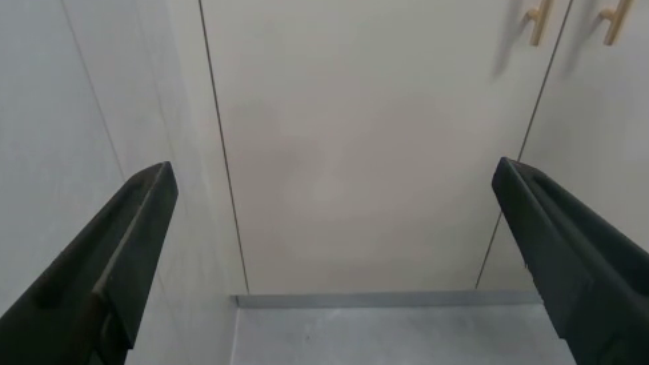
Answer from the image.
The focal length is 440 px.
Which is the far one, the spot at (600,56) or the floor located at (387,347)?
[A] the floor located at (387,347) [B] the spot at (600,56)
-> A
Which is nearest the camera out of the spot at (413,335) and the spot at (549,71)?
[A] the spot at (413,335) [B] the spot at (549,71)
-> B
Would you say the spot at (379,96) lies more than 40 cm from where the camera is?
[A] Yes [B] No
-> A
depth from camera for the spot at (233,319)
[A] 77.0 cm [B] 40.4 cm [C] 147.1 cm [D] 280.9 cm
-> A
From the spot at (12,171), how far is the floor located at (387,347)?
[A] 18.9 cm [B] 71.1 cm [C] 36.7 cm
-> B
